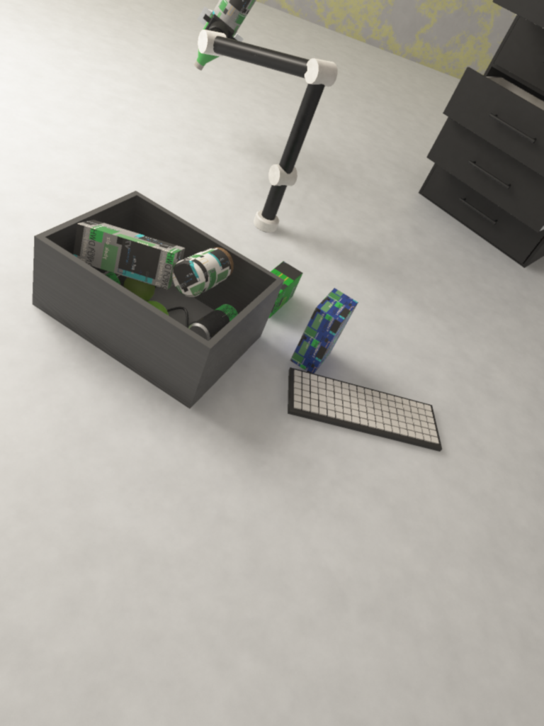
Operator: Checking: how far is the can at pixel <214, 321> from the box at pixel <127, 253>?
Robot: It comes to 21.6 centimetres.
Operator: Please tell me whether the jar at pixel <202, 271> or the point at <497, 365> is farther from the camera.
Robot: I'd go with the point at <497, 365>.
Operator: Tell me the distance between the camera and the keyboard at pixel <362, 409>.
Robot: Approximately 120.9 centimetres.
